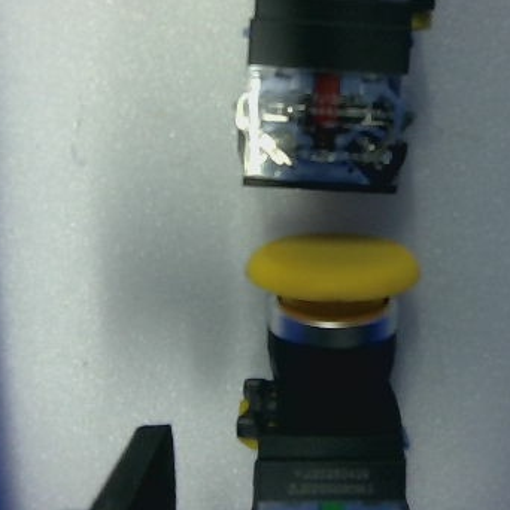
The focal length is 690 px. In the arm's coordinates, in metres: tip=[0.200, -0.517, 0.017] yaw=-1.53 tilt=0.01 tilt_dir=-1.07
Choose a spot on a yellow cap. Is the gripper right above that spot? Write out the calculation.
Yellow cap: at (312, 269)
Going straight down, the gripper lands at: (391, 438)
Offset right in the image: about -0.017 m
Offset up in the image: about 0.041 m
Image right, in the arm's axes = (cos(yaw), sin(yaw)) = (cos(-1.53), sin(-1.53)) = (0.041, -0.999)
Image up, in the arm's axes = (-sin(yaw), cos(yaw)) = (0.999, 0.041)
Move = offset right * image right + offset up * image up = -0.017 * (0.041, -0.999) + 0.041 * (0.999, 0.041) = (0.040, 0.019) m
Target = tip + move = (0.200, -0.517) + (0.040, 0.019) = (0.240, -0.498) m
Distance to move = sqrt(0.040^2 + 0.019^2) = 0.044 m
Lined up (within 0.02 m)? 0.044 >= 0.02, so no
